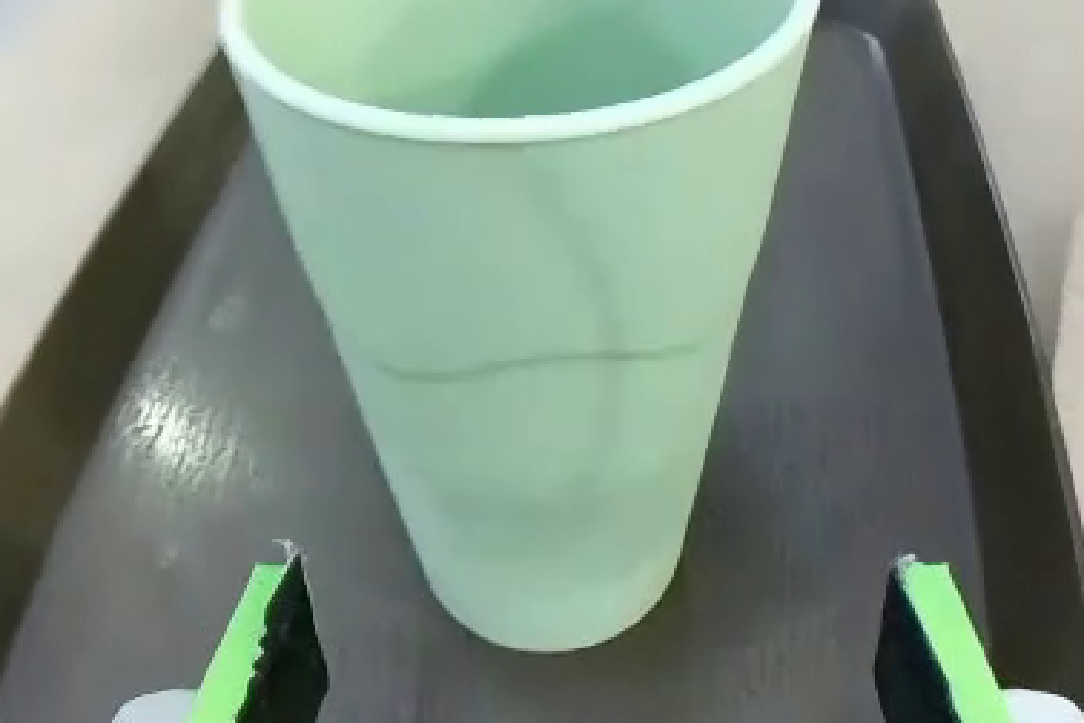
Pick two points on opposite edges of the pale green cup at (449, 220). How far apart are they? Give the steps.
Actual size ≈ 7.3 cm
Edges: (274, 179), (743, 291)
Apparent size = √((743 - 274)² + (291 - 179)²) = 482 px
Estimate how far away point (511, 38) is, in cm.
19.0
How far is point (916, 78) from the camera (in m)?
0.378
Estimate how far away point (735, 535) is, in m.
0.254
